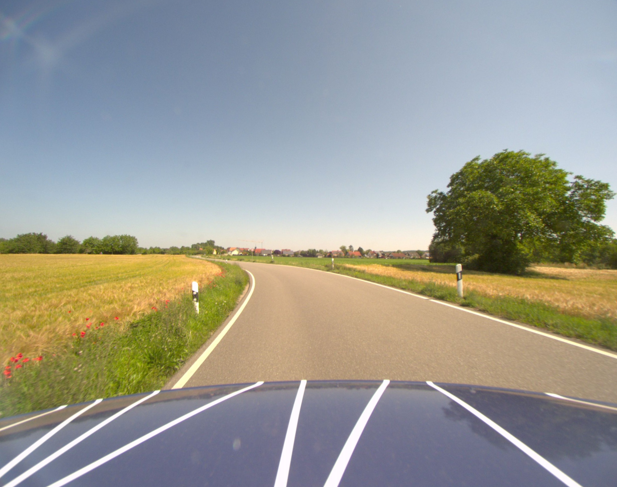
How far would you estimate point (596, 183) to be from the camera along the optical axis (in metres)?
25.2

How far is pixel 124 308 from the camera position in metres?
7.32

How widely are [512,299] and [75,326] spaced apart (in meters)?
14.8

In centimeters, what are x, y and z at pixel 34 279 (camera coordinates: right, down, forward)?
(-1789, 236, 1547)

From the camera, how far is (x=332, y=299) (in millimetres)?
8570

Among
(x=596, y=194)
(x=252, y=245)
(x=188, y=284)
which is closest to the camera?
(x=188, y=284)

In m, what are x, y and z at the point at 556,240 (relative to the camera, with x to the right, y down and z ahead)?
(25.14, -0.25, 25.46)

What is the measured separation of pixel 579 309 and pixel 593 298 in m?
5.15

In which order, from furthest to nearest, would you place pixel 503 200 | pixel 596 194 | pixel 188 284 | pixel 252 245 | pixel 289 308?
1. pixel 252 245
2. pixel 596 194
3. pixel 503 200
4. pixel 188 284
5. pixel 289 308

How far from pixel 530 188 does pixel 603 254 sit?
31.9m

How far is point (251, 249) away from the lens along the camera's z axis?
5034 cm

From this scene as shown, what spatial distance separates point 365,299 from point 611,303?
1059 centimetres

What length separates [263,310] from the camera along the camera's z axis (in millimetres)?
7190

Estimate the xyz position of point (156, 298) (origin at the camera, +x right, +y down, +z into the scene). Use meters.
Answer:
(-5.59, 2.03, 8.75)

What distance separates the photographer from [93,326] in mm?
5124

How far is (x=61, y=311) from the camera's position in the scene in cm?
732

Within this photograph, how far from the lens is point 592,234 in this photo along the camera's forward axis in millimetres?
23907

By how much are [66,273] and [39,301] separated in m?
16.8

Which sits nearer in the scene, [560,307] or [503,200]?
[560,307]

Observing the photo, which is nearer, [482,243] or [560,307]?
[560,307]

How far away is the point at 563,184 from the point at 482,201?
30.9ft

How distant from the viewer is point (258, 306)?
309 inches

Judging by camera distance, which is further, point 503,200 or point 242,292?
point 503,200
